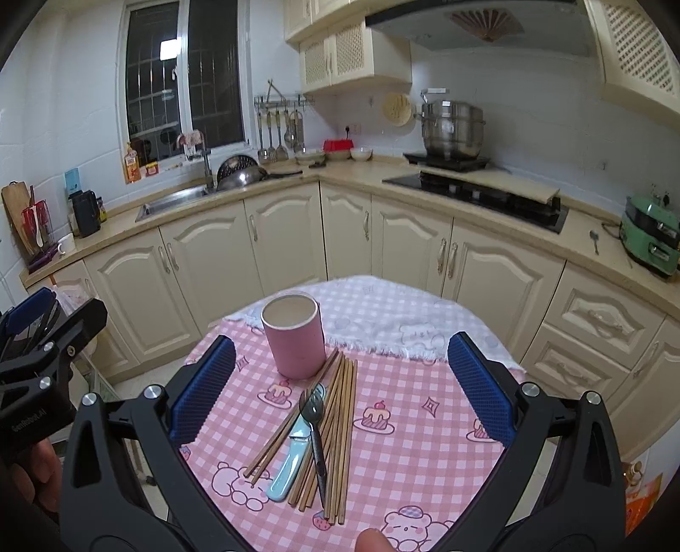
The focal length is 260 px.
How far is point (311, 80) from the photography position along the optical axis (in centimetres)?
149.9

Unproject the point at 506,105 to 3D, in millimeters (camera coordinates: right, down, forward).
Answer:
(789, -754, 914)

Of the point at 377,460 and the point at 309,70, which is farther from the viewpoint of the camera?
the point at 309,70

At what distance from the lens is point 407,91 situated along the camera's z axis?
1.317 m

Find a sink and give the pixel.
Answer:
[174,199]

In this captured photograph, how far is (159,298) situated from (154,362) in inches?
17.10

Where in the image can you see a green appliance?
[650,234]

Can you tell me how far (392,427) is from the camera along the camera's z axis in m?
0.289

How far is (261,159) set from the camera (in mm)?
1667

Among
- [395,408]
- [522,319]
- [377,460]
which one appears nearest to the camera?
[377,460]

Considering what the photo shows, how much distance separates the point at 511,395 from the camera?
63 millimetres

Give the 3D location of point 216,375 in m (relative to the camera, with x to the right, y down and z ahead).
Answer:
(-0.048, 0.043, 0.084)

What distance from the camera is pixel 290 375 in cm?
36.6

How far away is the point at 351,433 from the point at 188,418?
28.9 cm

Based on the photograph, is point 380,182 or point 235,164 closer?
point 380,182

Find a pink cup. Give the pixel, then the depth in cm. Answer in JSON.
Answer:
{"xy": [293, 335], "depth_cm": 32.5}

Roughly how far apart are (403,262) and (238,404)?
0.893m

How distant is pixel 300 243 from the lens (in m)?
1.475

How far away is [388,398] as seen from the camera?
13.09 inches

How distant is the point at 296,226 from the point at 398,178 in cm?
60.5

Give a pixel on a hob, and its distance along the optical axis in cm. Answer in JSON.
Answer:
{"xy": [480, 193], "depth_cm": 82.5}

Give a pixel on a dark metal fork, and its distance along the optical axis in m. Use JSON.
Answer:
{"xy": [314, 428], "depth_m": 0.283}

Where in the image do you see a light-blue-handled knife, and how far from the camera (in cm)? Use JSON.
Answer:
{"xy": [291, 458], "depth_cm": 25.1}
